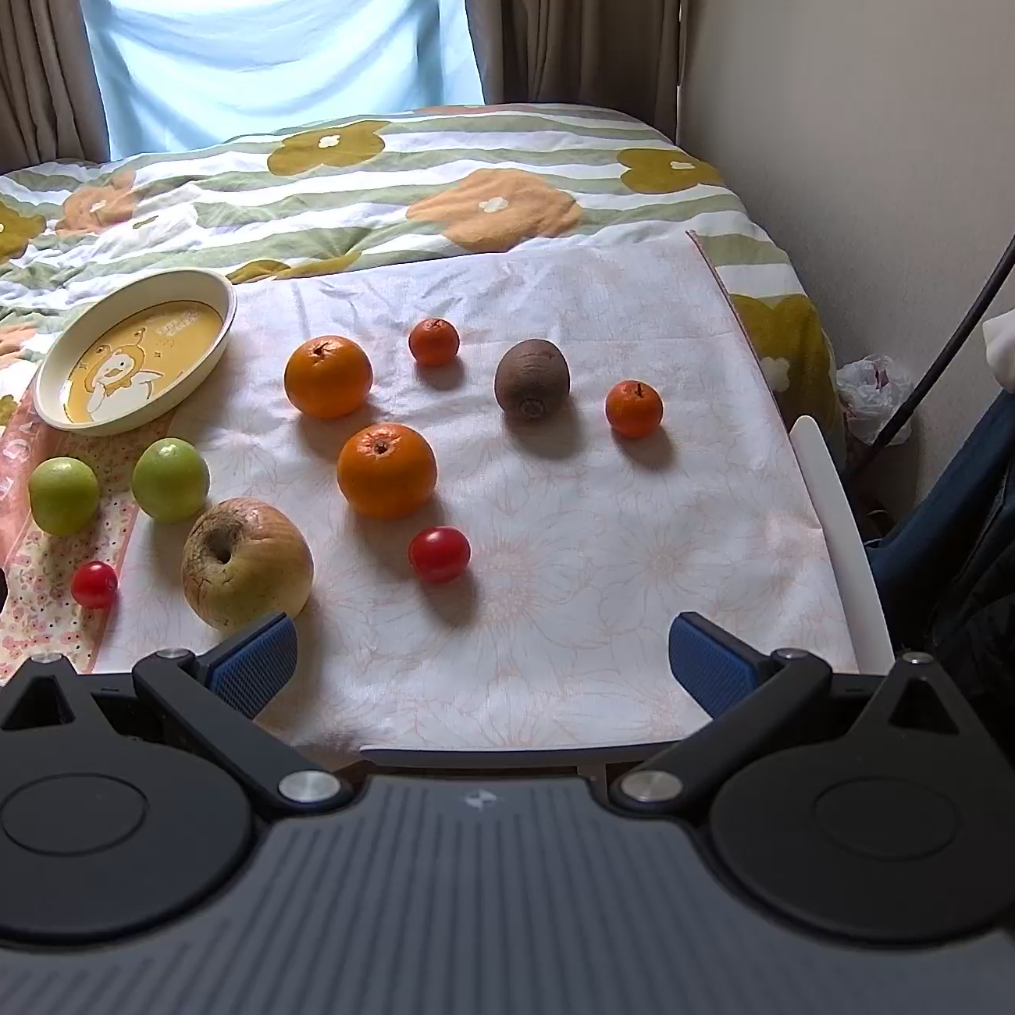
Measured from the tomato at (438, 551), is the bowl at (147, 343) up or down in the camera frame? up
which way would the large green apple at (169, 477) have to go, left or right, to be in the middle of the frame horizontally? right
To get to the large green apple, must the tomato at (438, 551) move right or left in the picture? left
In the picture, would the tomato at (438, 551) be moved right or left to get to the bowl at (147, 343)? left
Is the tomato at (438, 551) too broad to fit between fingers with a 8cm opening? nope
Is the bowl at (147, 343) farther from the camera or closer to it than the tomato at (438, 551)? farther
